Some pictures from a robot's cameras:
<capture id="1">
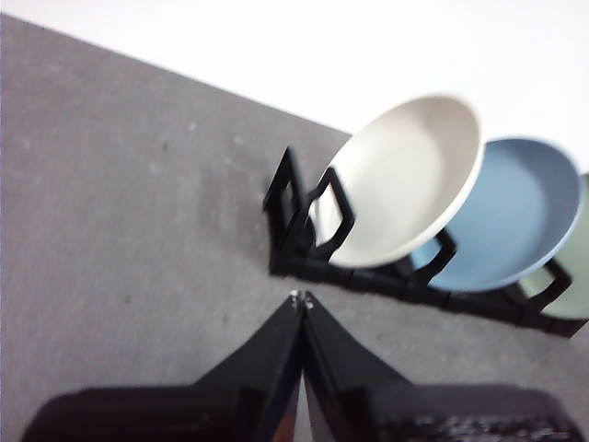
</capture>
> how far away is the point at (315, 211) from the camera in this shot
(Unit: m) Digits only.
0.471
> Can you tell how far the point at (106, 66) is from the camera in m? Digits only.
0.624
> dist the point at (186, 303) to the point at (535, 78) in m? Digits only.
0.845
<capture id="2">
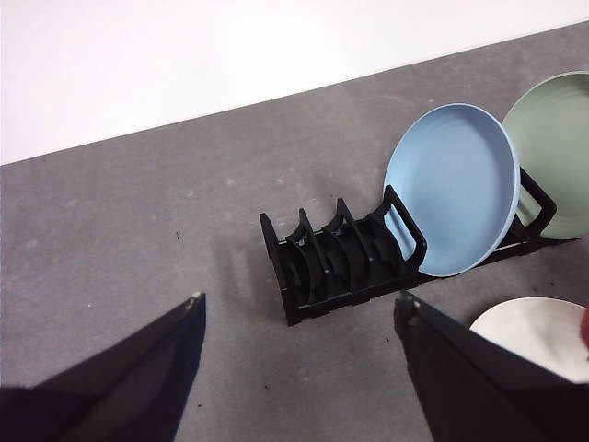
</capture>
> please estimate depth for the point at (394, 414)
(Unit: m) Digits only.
0.431
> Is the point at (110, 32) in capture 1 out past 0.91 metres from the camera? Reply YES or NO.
NO
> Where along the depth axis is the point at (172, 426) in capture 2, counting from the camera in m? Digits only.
0.106
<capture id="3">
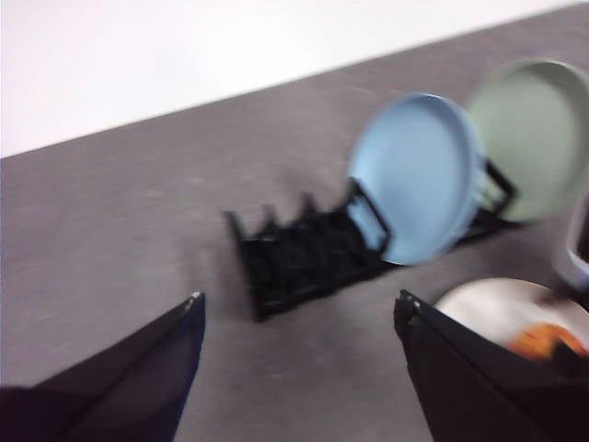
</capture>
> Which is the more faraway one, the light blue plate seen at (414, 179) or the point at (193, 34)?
point at (193, 34)
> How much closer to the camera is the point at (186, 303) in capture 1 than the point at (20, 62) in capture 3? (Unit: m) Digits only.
0.317
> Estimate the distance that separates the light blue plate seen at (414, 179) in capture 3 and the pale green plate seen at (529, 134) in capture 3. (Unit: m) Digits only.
0.158
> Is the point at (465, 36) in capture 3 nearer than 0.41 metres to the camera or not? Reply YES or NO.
NO
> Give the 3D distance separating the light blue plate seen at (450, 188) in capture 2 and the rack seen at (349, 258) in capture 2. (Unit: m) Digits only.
0.150
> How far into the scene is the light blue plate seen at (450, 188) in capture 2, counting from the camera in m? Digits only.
0.510
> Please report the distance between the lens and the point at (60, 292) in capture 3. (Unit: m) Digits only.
0.546
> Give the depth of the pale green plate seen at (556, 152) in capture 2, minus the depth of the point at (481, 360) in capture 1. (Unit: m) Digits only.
0.113
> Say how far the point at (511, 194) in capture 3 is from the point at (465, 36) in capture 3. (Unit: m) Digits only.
0.535
